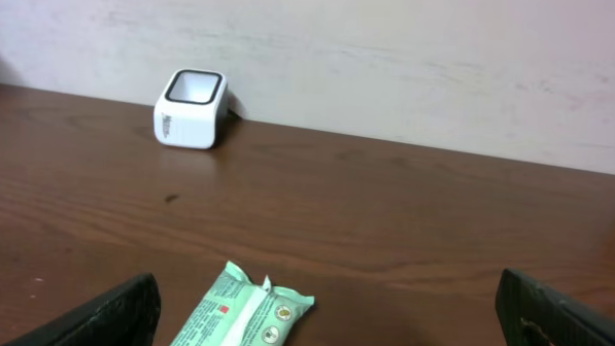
### I need to center on the pale green wipes packet seen at x=246, y=313. Shift left or right?
Left

### What's the depth to the pale green wipes packet seen at x=246, y=313?
Around 23.8 centimeters

### by how far is the pale green wipes packet seen at x=246, y=313 above or below the gripper axis in the wrist cam image
Down 11.5 centimeters

